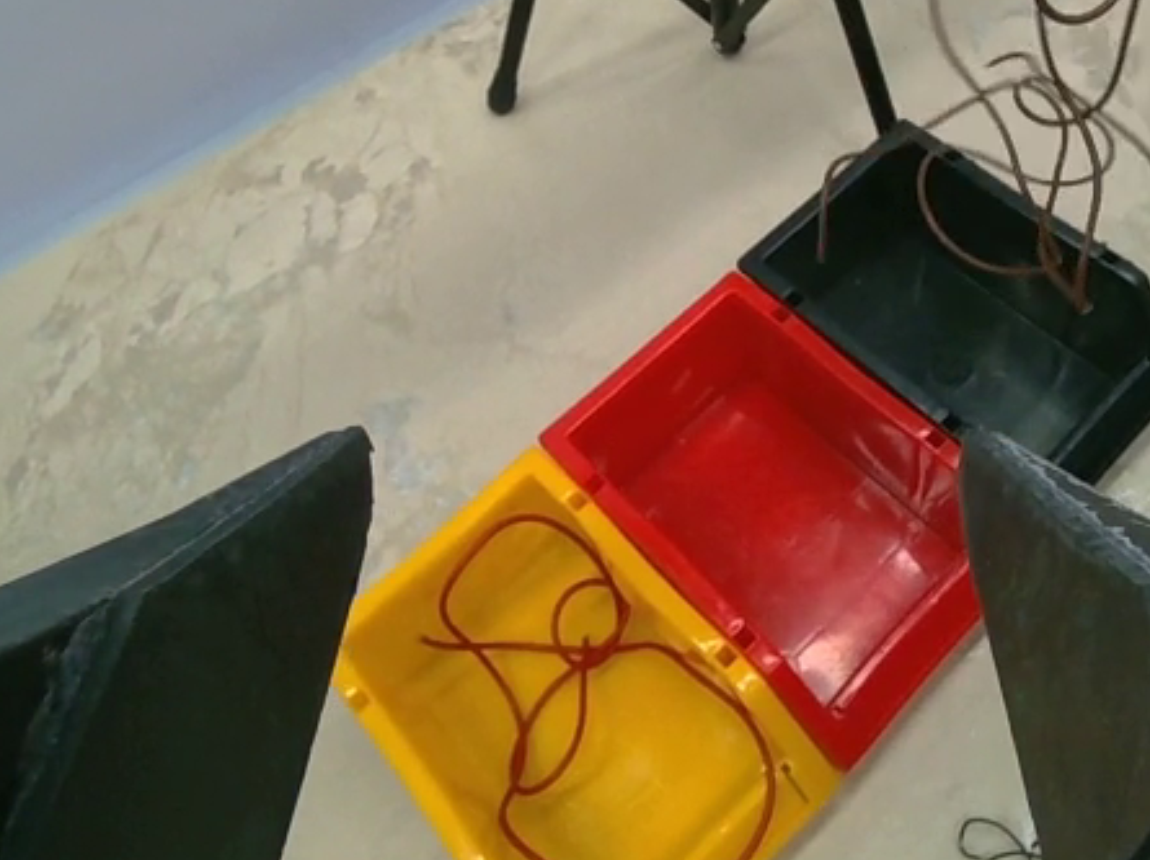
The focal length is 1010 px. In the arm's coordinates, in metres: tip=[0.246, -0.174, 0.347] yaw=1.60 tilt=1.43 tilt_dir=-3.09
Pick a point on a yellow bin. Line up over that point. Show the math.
Yellow bin: at (652, 809)
Where the gripper would land: (774, 758)
Error right in the picture: about -0.054 m
Error up in the picture: about -0.012 m
Picture right, in the arm's axes = (cos(yaw), sin(yaw)) = (cos(1.60), sin(1.60)) = (-0.029, 1.000)
Picture up, in the arm's axes = (-sin(yaw), cos(yaw)) = (-1.000, -0.029)
Move = error right * picture right + error up * picture up = -0.054 * (-0.029, 1.000) + (-0.012) * (-1.000, -0.029) = (0.014, -0.054) m
Target = tip + move = (0.246, -0.174) + (0.014, -0.054) = (0.260, -0.228) m
Distance to move = sqrt(0.014^2 + (-0.054)^2) = 0.056 m
Already lined up (within 0.02 m)? 0.056 >= 0.02, so no
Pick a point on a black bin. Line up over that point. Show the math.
Black bin: at (991, 352)
Where the gripper would land: (774, 758)
Error right in the picture: about 0.116 m
Error up in the picture: about 0.196 m
Picture right, in the arm's axes = (cos(yaw), sin(yaw)) = (cos(1.60), sin(1.60)) = (-0.029, 1.000)
Picture up, in the arm's axes = (-sin(yaw), cos(yaw)) = (-1.000, -0.029)
Move = error right * picture right + error up * picture up = 0.116 * (-0.029, 1.000) + 0.196 * (-1.000, -0.029) = (-0.199, 0.110) m
Target = tip + move = (0.246, -0.174) + (-0.199, 0.110) = (0.047, -0.064) m
Distance to move = sqrt((-0.199)^2 + 0.110^2) = 0.227 m
Already lined up (within 0.02 m)? 0.227 >= 0.02, so no
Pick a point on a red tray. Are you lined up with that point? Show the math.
Red tray: at (771, 479)
Where the gripper would land: (774, 758)
Error right in the picture: about 0.000 m
Error up in the picture: about 0.133 m
Picture right, in the arm's axes = (cos(yaw), sin(yaw)) = (cos(1.60), sin(1.60)) = (-0.029, 1.000)
Picture up, in the arm's axes = (-sin(yaw), cos(yaw)) = (-1.000, -0.029)
Move = error right * picture right + error up * picture up = 0.000 * (-0.029, 1.000) + 0.133 * (-1.000, -0.029) = (-0.133, -0.004) m
Target = tip + move = (0.246, -0.174) + (-0.133, -0.004) = (0.113, -0.178) m
Distance to move = sqrt((-0.133)^2 + (-0.004)^2) = 0.133 m
Lined up (within 0.02 m)? 0.133 >= 0.02, so no
